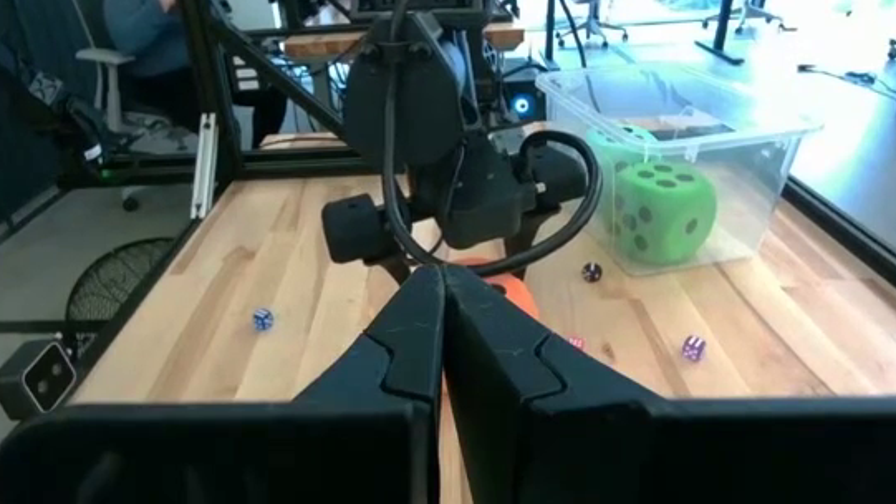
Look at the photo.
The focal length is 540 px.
In this shot, the vertical image direction of the tiny purple die near [693, 347] with respect to the green die near [663, 208] is down.
The gripper lines up with the green die near [663, 208] by moving to the right.
Sideways direction for the tiny purple die near [693, 347] to reach alignment with the gripper, in image terms: left.
